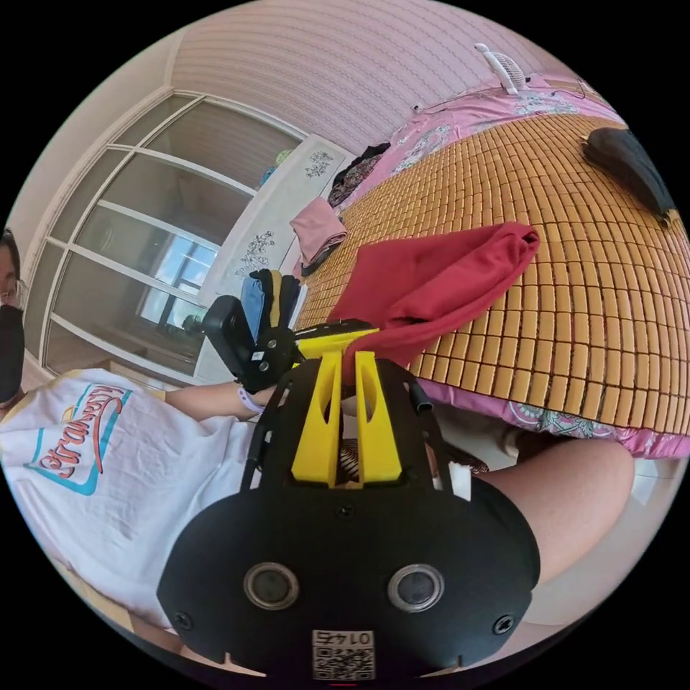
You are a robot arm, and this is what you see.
What distance is the spot at column 417, row 458 from the camera at?
61 millimetres
the spot at column 440, row 203 vs the spot at column 415, row 447, which is further away
the spot at column 440, row 203
How do the spot at column 499, row 351 and the spot at column 440, row 226 compare, which is closer to the camera?
the spot at column 499, row 351
